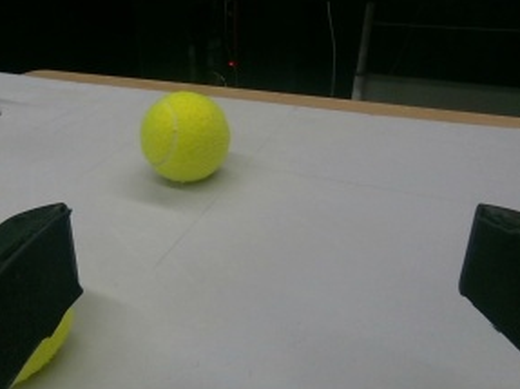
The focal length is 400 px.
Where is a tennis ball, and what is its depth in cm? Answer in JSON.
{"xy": [185, 131], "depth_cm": 26.3}
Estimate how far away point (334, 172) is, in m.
0.311
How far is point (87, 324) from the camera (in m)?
0.191
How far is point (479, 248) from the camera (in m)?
0.082
